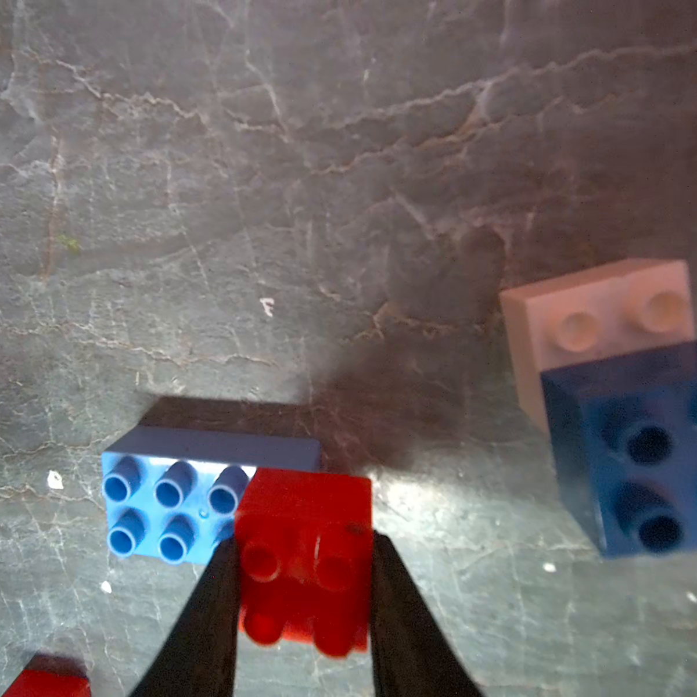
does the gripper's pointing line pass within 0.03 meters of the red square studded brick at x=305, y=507 yes
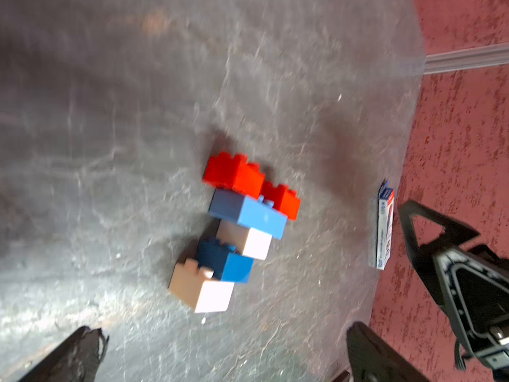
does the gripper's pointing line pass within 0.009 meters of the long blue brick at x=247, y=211 no
